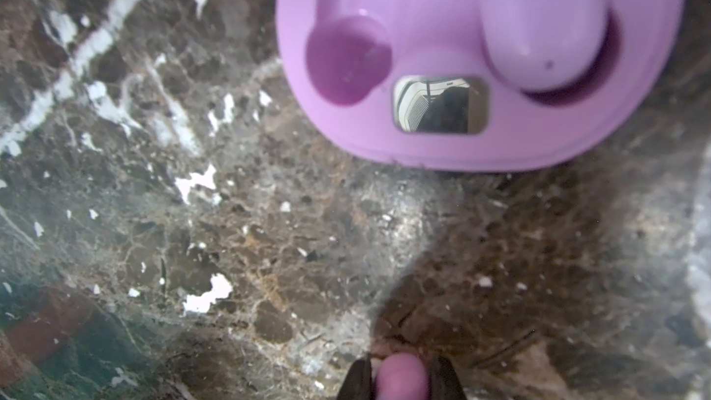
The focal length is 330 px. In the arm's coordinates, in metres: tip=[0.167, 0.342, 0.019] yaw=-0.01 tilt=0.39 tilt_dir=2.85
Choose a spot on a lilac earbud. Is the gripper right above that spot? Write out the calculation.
Lilac earbud: pixel (400, 399)
Spot straight below the gripper: (393, 375)
Error right in the picture ≈ 0.005 m
Error up in the picture ≈ 0.004 m
Picture right, in the arm's axes = (cos(yaw), sin(yaw)) = (cos(-0.01), sin(-0.01)) = (1.000, -0.010)
Picture up, in the arm's axes = (-sin(yaw), cos(yaw)) = (0.010, 1.000)
Move = error right * picture right + error up * picture up = 0.005 * (1.000, -0.010) + 0.004 * (0.010, 1.000) = (0.005, 0.004) m
Goal = tip + move = (0.167, 0.342) + (0.005, 0.004) = (0.172, 0.346) m
Length of the move = sqrt(0.005^2 + 0.004^2) = 0.006 m
Lined up (within 0.02 m)? 0.006 < 0.02, so yes
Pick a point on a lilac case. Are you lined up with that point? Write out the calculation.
Lilac case: pixel (439, 156)
Spot straight below the gripper: (393, 375)
Error right in the picture ≈ 0.013 m
Error up in the picture ≈ 0.065 m
Picture right, in the arm's axes = (cos(yaw), sin(yaw)) = (cos(-0.01), sin(-0.01)) = (1.000, -0.010)
Picture up, in the arm's axes = (-sin(yaw), cos(yaw)) = (0.010, 1.000)
Move = error right * picture right + error up * picture up = 0.013 * (1.000, -0.010) + 0.065 * (0.010, 1.000) = (0.014, 0.065) m
Goal = tip + move = (0.167, 0.342) + (0.014, 0.065) = (0.181, 0.407) m
Length of the move = sqrt(0.014^2 + 0.065^2) = 0.066 m
Lined up (within 0.02 m)? 0.066 >= 0.02, so no
